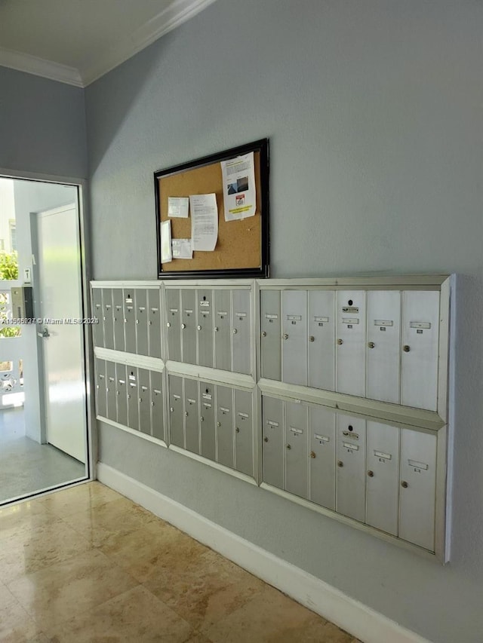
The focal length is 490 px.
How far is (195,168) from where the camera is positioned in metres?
2.41

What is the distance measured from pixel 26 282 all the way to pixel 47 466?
4.22ft

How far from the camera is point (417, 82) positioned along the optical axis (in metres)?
1.57

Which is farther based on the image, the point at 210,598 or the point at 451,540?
the point at 210,598

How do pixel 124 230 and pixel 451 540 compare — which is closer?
pixel 451 540

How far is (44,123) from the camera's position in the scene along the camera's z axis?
3.05m

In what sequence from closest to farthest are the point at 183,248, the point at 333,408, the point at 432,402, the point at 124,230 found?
1. the point at 432,402
2. the point at 333,408
3. the point at 183,248
4. the point at 124,230

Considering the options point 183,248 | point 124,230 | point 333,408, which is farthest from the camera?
point 124,230

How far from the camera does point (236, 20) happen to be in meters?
2.16

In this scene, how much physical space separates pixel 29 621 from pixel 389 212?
2.11 m

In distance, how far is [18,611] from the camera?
205 cm

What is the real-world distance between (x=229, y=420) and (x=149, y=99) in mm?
1780

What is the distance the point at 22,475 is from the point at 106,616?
62.8 inches

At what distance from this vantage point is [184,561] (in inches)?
93.6

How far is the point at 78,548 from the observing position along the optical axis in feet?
8.28

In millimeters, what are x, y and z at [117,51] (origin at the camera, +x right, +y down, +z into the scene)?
(-713, -1552, 2836)

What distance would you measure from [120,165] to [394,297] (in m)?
2.02

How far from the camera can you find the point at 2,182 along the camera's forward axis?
3043 millimetres

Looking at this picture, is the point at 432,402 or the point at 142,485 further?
the point at 142,485

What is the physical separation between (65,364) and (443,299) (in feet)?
9.11

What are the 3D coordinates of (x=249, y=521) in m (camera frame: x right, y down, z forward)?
(0.04, 0.93, 2.29)

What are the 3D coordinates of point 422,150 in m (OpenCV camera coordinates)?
(0.58, -0.55, 1.58)

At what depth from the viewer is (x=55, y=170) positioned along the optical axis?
311 centimetres
